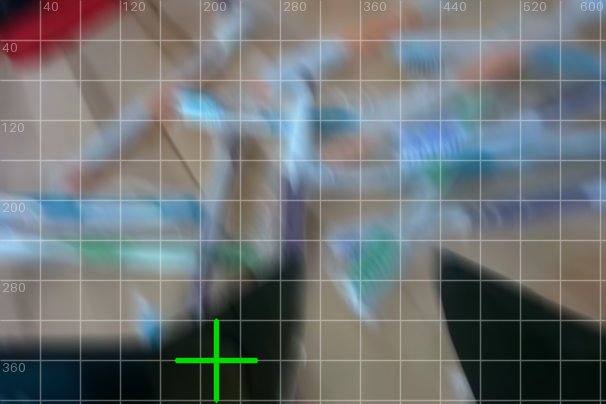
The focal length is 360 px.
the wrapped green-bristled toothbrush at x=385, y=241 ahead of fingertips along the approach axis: 4.5 cm
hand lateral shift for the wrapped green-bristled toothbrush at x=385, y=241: Right 1.0 cm
